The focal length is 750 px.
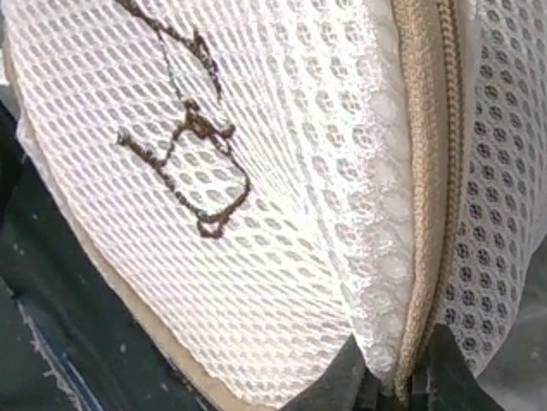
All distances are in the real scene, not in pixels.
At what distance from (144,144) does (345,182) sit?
0.08 m

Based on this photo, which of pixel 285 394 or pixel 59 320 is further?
pixel 59 320

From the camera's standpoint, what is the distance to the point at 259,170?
15.7 centimetres

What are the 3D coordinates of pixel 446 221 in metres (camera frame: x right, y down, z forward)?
(0.026, 0.002, 0.110)

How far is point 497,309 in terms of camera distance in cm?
13.5

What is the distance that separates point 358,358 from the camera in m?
0.12

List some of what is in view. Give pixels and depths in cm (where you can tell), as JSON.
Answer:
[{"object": "bag", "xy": [263, 125]}, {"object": "tan zip", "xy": [430, 92], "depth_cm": 10.7}]

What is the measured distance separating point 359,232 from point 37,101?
0.12 metres

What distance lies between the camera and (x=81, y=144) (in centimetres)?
19.5

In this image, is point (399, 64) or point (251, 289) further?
point (251, 289)

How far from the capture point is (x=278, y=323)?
164 mm

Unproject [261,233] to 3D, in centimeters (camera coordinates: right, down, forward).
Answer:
(-0.2, 0.6, 16.3)

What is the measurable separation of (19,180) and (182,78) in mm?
262

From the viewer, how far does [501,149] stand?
5.29 inches

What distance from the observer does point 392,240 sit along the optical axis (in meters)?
0.11

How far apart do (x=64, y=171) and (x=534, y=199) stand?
119mm

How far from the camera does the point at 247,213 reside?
6.46 inches

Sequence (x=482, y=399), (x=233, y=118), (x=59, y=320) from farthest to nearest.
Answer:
(x=59, y=320) → (x=233, y=118) → (x=482, y=399)
